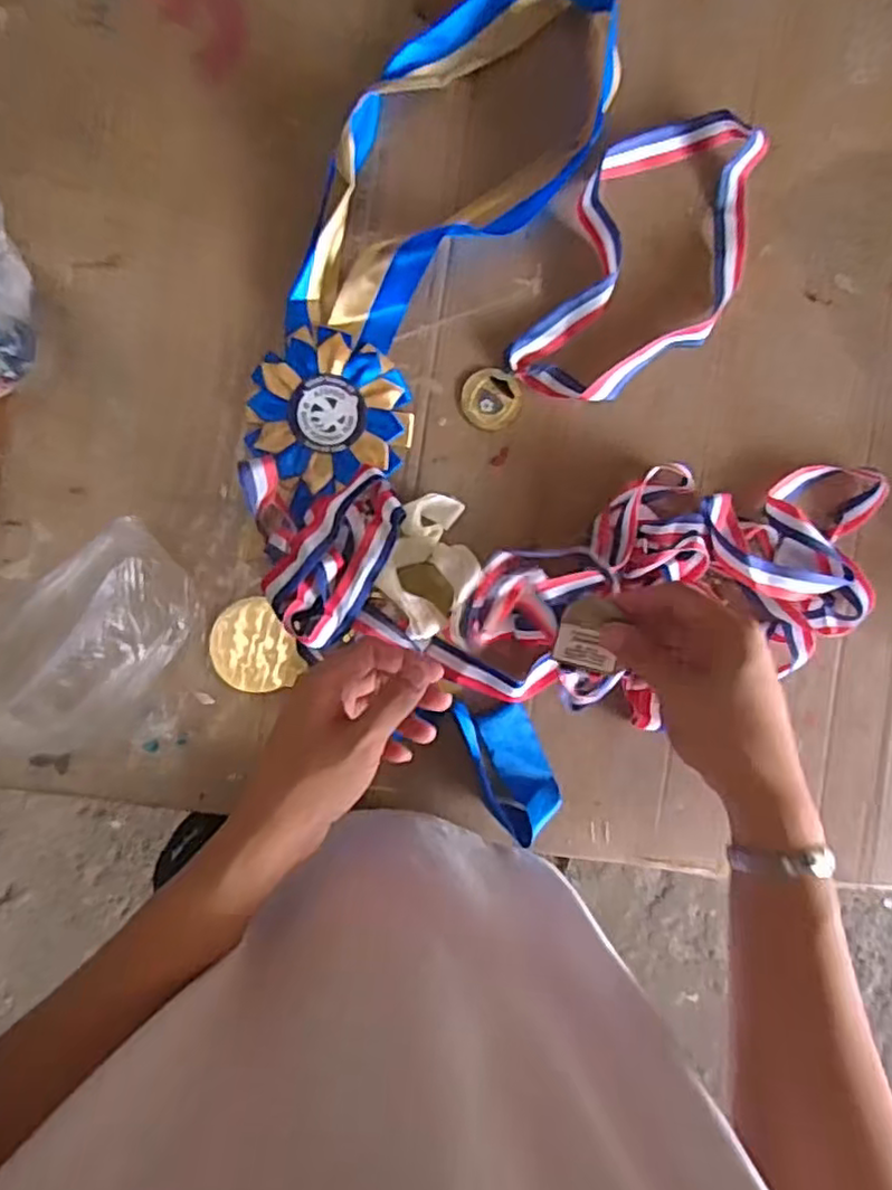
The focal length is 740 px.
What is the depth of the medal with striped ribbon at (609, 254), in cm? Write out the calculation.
Opposite edges: (718, 111), (583, 402)
Actual size: about 25.8 cm
Size in the image = sqrt((718 - 583)^2 + (402 - 111)^2) = 321 px
Distance from the camera = focal length * actual size / size in the image = 740 * 25.8 / 321 = 59.5 cm
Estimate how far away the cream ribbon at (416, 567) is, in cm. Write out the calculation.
Opposite edges: (457, 499), (405, 633)
Actual size: about 11.1 cm
Size in the image = sqrt((457 - 405)^2 + (633 - 499)^2) = 144 px
Distance from the camera = focal length * actual size / size in the image = 740 * 11.1 / 144 = 57.0 cm
